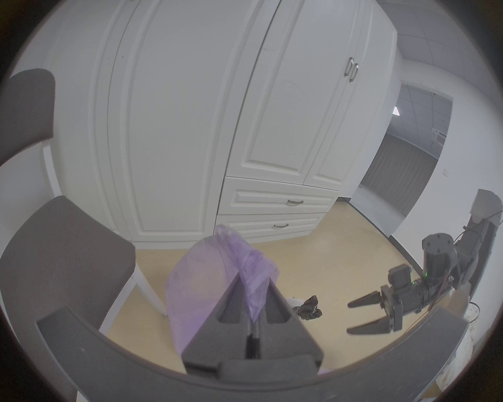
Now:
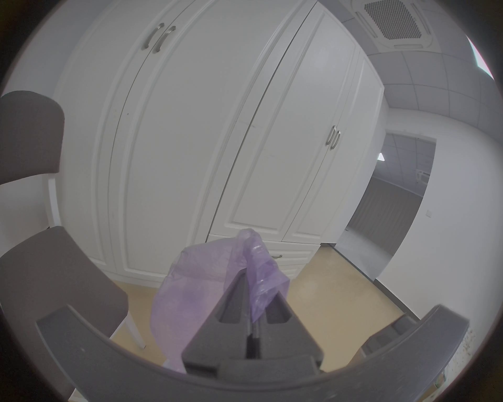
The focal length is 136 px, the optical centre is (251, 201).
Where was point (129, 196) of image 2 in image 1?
[132, 146]
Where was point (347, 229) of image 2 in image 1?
[361, 186]
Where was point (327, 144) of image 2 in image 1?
[346, 75]
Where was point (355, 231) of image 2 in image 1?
[369, 189]
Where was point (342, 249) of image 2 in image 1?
[357, 204]
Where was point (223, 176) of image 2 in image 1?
[235, 107]
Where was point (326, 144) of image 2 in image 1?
[345, 75]
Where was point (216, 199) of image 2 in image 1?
[229, 134]
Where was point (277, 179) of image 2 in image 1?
[296, 110]
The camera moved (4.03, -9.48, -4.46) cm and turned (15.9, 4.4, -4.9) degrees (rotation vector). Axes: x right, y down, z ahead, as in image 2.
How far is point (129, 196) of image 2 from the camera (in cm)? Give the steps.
In image 1: (132, 146)
Lens distortion: too large to triangulate
Estimated depth: about 36.2 cm
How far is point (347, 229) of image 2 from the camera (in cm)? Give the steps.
In image 1: (361, 186)
Lens distortion: too large to triangulate
Estimated depth: about 445.6 cm
